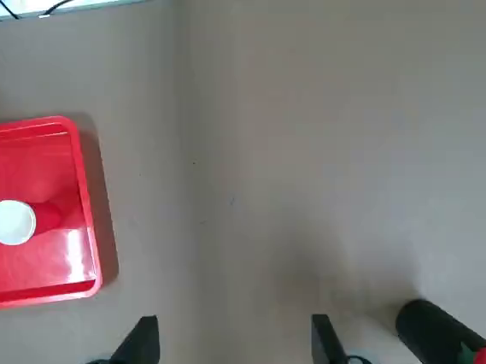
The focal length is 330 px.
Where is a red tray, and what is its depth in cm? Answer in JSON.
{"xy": [31, 157], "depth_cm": 61.4}
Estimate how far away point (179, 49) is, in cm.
59.6
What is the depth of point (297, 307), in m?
0.625
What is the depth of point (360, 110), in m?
0.599
